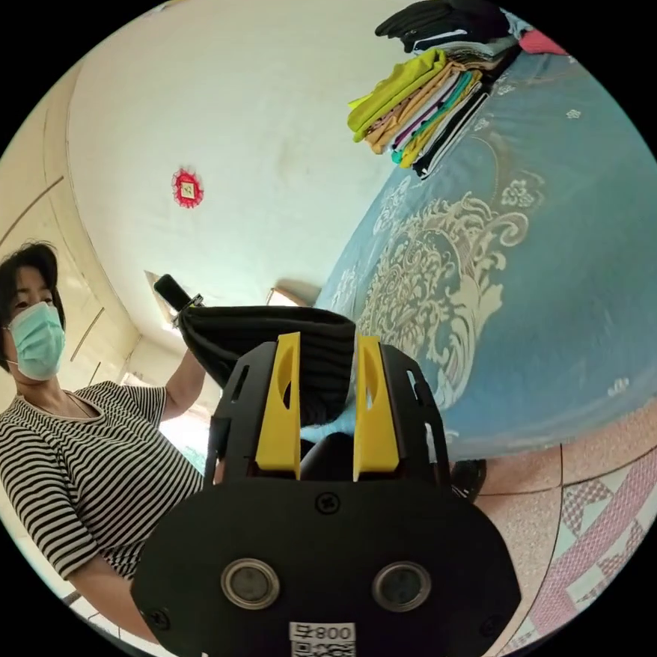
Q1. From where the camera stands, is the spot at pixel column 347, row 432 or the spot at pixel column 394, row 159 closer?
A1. the spot at pixel column 347, row 432

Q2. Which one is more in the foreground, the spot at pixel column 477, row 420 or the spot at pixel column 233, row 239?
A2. the spot at pixel column 477, row 420

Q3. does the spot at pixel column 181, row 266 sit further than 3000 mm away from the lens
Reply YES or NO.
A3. NO

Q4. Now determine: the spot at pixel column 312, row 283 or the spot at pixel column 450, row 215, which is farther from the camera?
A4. the spot at pixel column 312, row 283

